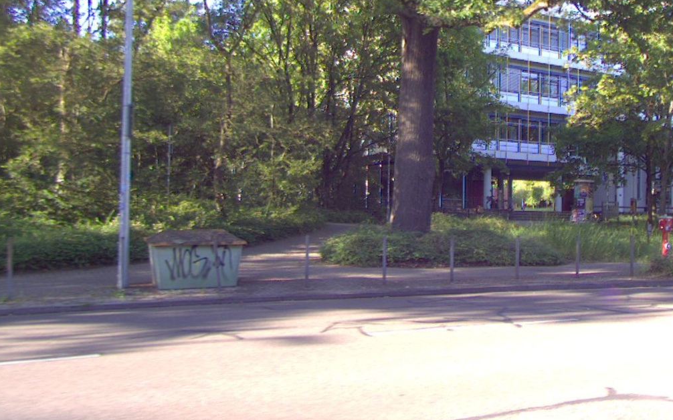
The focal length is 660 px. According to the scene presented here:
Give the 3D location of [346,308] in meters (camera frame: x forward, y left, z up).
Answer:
(9.24, -0.15, -1.33)

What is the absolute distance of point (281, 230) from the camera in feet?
64.1

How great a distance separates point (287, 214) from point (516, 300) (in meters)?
11.1

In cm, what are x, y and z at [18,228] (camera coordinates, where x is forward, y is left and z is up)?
(1450, 668, -37)

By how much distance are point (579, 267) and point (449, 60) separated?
56.8ft

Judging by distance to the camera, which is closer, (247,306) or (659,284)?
(247,306)

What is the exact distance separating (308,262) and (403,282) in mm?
3091

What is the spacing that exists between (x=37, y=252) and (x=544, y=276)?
10301mm

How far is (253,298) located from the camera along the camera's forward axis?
1073 cm

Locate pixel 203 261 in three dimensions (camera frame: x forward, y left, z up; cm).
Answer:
(1187, 232, -87)

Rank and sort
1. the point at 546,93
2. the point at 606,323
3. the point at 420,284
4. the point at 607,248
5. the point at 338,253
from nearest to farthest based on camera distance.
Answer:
the point at 606,323 → the point at 420,284 → the point at 338,253 → the point at 607,248 → the point at 546,93

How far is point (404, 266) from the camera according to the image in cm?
1468

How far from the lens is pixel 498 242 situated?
54.1 feet

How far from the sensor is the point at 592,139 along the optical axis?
36663mm

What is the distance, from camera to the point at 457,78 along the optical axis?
37.3 m

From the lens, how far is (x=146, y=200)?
62.0 ft

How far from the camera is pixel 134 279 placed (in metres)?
12.1

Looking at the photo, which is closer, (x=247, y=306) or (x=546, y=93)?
(x=247, y=306)

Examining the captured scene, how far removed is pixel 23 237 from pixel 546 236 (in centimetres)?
1291

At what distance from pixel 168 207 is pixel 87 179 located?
8.78 ft

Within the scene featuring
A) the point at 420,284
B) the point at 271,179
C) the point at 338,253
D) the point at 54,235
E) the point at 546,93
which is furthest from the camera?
the point at 546,93

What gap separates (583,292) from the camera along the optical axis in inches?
442
